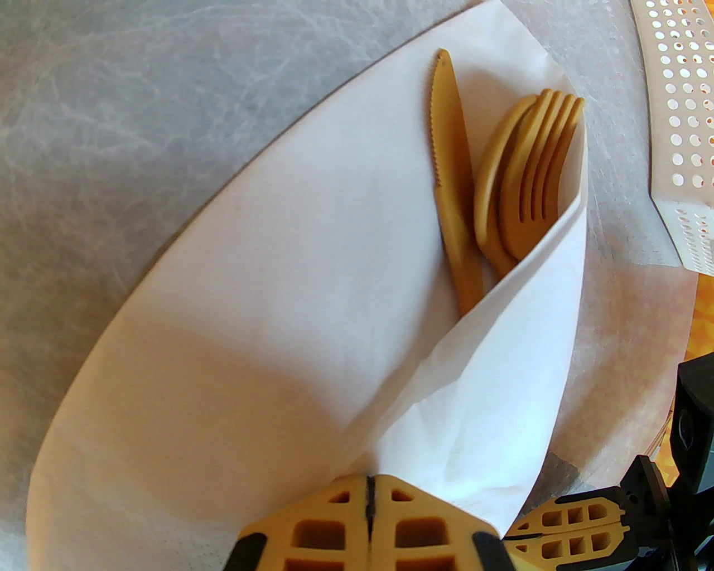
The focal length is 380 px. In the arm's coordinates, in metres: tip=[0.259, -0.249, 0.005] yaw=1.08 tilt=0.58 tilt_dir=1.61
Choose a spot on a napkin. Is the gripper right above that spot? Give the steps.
Napkin: pixel (293, 348)
Going straight down, the gripper lands at: (338, 469)
Error right in the image ≈ -0.012 m
Error up in the image ≈ 0.038 m
Image right, in the arm's axes = (cos(yaw), sin(yaw)) = (cos(1.08), sin(1.08)) = (0.471, 0.882)
Image up, in the arm's axes = (-sin(yaw), cos(yaw)) = (-0.882, 0.471)
Move = error right × image right + error up × image up = -0.012 × (0.471, 0.882) + 0.038 × (-0.882, 0.471) = (-0.039, 0.007) m
New position = tip + move = (0.259, -0.249) + (-0.039, 0.007) = (0.220, -0.242) m
Length of the move = √((-0.039)² + 0.007²) = 0.040 m
Lined up (within 0.02 m)? 0.040 ≥ 0.02, so no
